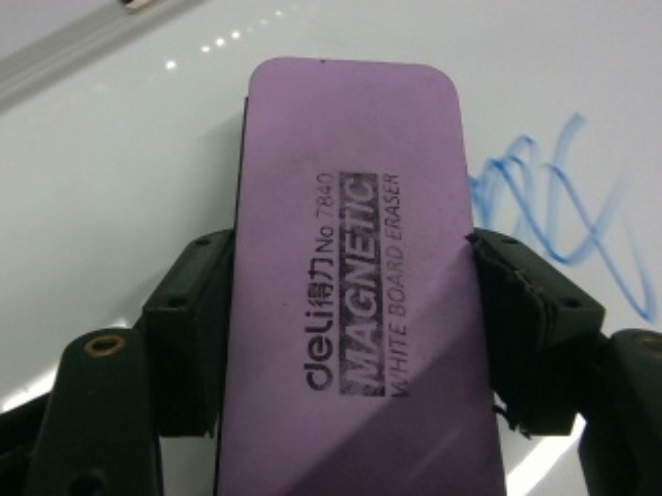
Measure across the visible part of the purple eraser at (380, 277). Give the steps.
Actual size ≈ 4.5 cm
Edges: (234, 277), (474, 277)
Size in the image = 474 - 234 = 240 px
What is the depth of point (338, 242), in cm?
8.6
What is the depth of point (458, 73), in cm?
14.7
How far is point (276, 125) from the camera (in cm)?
9.5
